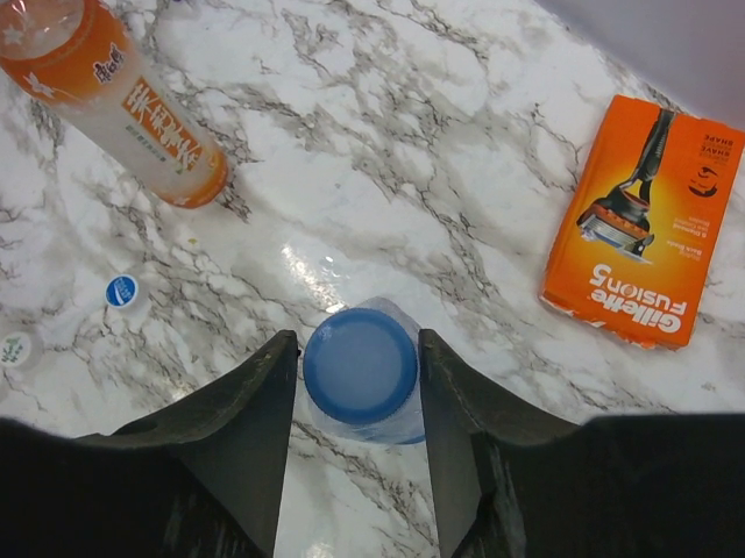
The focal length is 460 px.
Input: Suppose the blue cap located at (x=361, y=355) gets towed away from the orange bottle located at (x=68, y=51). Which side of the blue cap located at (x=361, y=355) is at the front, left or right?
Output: Right.
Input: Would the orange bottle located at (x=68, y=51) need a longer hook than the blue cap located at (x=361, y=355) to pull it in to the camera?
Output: Yes.
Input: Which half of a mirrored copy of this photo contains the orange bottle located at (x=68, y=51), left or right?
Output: Right.
